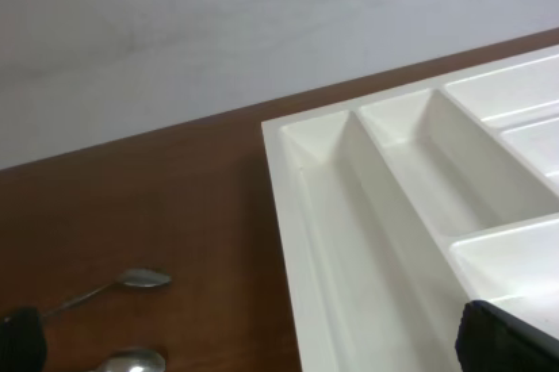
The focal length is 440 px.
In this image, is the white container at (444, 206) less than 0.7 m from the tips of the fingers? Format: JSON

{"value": true}

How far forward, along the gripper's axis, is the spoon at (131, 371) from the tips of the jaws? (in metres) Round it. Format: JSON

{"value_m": 0.12}

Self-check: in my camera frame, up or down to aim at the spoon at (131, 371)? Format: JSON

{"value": "down"}

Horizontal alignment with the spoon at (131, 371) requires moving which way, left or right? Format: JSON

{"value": "left"}

